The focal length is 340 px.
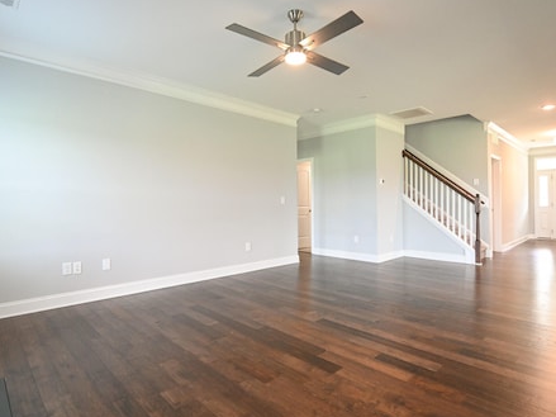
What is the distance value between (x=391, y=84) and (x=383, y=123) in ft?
6.33

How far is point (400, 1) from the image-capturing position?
264 cm

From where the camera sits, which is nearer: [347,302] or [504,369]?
[504,369]

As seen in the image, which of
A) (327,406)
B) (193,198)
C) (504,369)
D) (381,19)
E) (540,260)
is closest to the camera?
(327,406)

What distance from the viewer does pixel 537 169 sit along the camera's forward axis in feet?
31.0

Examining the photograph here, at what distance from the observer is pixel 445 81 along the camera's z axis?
439cm

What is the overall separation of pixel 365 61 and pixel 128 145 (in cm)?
292

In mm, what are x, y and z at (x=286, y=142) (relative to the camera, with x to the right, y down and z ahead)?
(155, -1179, 6072)

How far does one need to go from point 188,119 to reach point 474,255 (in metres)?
5.25

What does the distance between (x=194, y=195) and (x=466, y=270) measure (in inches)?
170

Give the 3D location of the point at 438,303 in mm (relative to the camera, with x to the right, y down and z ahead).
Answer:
(1727, 1020, 3686)

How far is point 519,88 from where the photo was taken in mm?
4599

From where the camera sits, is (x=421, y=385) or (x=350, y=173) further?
(x=350, y=173)

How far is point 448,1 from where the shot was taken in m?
2.64

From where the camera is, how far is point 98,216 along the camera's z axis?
3858 millimetres

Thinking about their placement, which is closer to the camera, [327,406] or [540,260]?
[327,406]

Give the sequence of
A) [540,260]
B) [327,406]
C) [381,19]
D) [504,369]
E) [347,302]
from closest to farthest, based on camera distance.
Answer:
[327,406]
[504,369]
[381,19]
[347,302]
[540,260]

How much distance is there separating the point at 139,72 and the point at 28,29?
3.77 ft

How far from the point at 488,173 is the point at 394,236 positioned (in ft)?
7.20

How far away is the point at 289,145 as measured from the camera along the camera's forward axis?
20.1ft

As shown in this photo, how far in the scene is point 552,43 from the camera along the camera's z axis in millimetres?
3297

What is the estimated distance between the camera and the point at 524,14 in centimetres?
281

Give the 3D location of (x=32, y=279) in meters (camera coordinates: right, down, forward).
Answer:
(-2.50, 0.72, 3.43)
